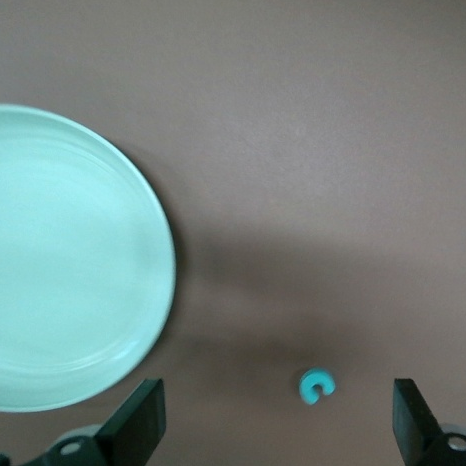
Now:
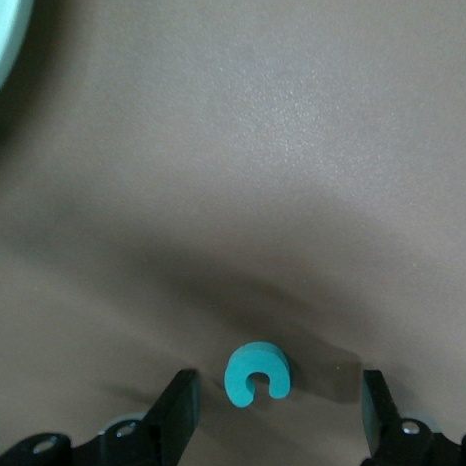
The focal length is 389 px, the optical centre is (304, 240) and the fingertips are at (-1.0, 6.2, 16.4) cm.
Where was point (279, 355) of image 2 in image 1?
[326, 372]
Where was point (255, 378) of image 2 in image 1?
[315, 387]
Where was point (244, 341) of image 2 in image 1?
[306, 370]
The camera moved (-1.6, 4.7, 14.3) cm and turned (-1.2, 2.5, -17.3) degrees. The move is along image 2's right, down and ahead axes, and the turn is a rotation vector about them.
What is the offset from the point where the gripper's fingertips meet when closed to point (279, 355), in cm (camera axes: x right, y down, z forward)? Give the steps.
Match in image 1: (326, 372)
Lens distortion: small
With the camera's turn undone = (326, 372) rotated by (1.2, -2.5, 17.3) degrees = (270, 361)
Shift in x = 270 - 279 = -9 px, too small to triangulate
Depth by eye: about 15.0 cm
Right of the camera = (x - centre x) * depth / focal length = (279 - 304) * 15.0 / 389 = -1.0 cm
Down from the camera = (y - centre y) * depth / focal length = (355 - 240) * 15.0 / 389 = 4.4 cm
From the fingertips = (right, down, depth) - fingertips = (-1.0, 4.4, 15.0) - (-1.0, 6.2, 16.4) = (0.0, -1.8, -1.4) cm
Would the fingertips close on that exact spot? no
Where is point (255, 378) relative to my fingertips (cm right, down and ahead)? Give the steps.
Match in image 1: (315, 387)
Lens distortion: small
With the camera's turn undone = (315, 387) rotated by (1.2, -2.5, 17.3) degrees = (256, 372)
Shift in y = 372 - 378 = -6 px, too small to triangulate
Depth by eye: about 15.5 cm
Right of the camera = (x - centre x) * depth / focal length = (255 - 304) * 15.5 / 389 = -2.0 cm
Down from the camera = (y - centre y) * depth / focal length = (378 - 240) * 15.5 / 389 = 5.5 cm
From the fingertips = (right, down, depth) - fingertips = (-2.0, 5.5, 15.5) - (-1.0, 6.2, 16.4) = (-1.0, -0.7, -0.9) cm
Would the fingertips close on that exact spot? yes
